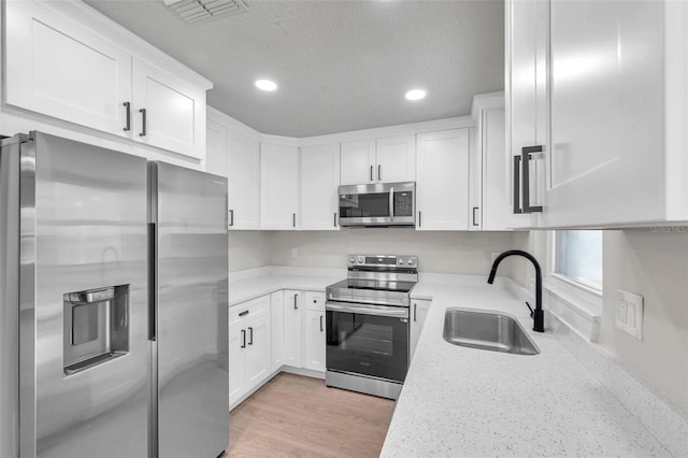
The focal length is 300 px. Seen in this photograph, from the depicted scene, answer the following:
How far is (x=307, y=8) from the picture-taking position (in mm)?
1343

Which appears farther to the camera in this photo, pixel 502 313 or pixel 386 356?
pixel 386 356

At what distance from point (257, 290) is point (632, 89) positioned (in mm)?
2658

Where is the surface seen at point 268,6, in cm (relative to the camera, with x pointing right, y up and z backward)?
(-33, 98, -134)

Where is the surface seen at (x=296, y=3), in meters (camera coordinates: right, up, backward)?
(-0.21, 0.98, -1.32)

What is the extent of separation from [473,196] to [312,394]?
7.24ft

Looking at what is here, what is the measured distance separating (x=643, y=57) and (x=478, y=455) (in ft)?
2.53

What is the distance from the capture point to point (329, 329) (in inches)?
107

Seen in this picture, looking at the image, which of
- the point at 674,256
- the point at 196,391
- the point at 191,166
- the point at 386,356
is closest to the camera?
the point at 674,256

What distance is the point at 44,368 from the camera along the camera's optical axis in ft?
3.32

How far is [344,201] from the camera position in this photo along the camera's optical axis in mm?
2980

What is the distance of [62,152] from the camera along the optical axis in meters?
1.06

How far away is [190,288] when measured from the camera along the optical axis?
1.58 m

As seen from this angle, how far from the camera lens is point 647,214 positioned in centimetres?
25

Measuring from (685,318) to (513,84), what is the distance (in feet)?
2.47

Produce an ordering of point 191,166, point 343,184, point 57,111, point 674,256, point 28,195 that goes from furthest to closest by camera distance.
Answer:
point 343,184 > point 191,166 > point 57,111 > point 28,195 > point 674,256

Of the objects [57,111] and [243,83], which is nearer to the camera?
[57,111]

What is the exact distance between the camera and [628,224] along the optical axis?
33cm

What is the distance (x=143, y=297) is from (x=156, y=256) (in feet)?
0.61

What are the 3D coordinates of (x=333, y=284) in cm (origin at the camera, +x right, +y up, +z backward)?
(-10, -54, -293)

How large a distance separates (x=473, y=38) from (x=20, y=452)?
2.49m

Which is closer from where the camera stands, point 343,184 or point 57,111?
point 57,111

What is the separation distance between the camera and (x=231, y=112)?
2.53m
